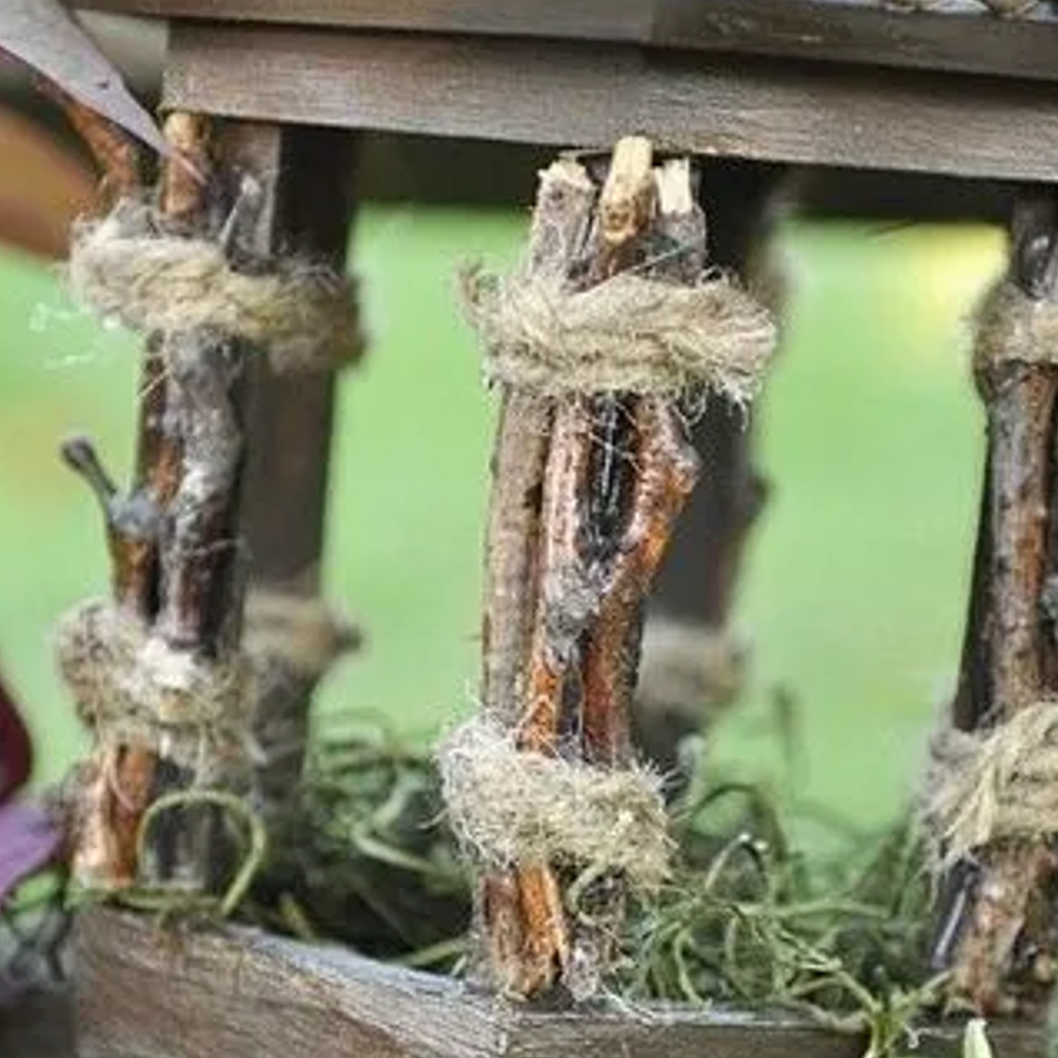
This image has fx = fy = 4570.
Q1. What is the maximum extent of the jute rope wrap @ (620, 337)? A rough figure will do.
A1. Maybe 48 millimetres.

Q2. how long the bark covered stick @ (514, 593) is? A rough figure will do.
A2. around 138 millimetres

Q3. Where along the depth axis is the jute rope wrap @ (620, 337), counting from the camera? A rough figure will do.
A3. Roughly 732 millimetres from the viewpoint.

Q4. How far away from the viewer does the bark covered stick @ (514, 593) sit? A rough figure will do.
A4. 762 millimetres from the camera.

